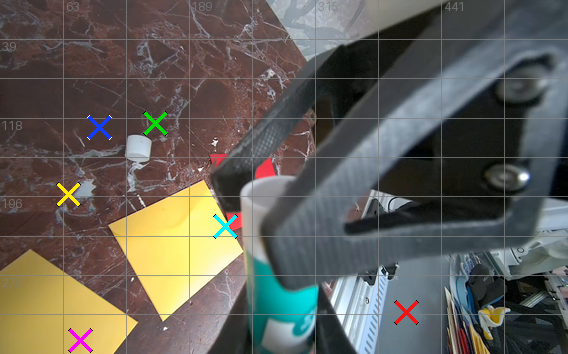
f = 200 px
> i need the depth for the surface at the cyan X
about 10.9 in
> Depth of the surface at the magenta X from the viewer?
about 6.7 in
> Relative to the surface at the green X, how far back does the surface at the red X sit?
about 7.3 in
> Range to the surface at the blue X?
about 9.0 in
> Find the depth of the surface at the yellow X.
about 7.7 in
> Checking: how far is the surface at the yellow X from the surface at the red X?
about 24.5 in
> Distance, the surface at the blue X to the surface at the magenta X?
about 7.8 in
